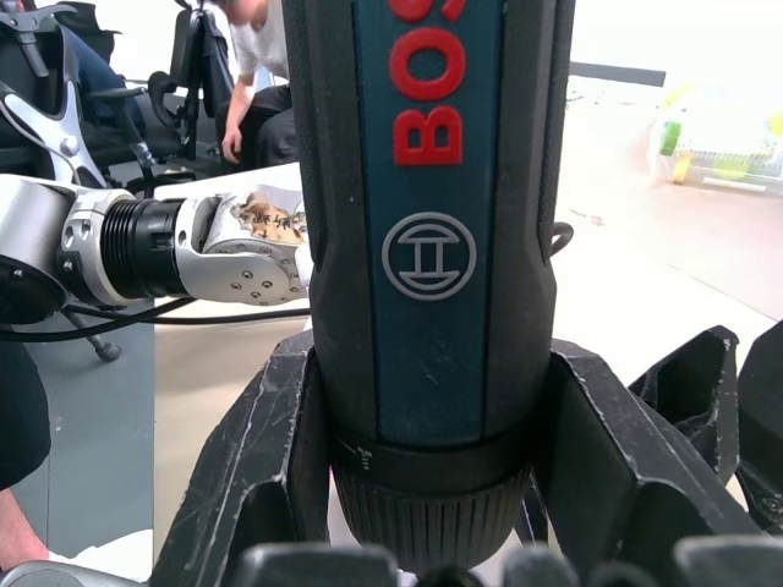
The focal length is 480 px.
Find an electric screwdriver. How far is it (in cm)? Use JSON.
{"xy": [431, 100], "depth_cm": 5.6}
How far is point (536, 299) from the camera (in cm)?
6.4
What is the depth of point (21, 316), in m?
0.27
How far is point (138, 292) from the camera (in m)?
0.28
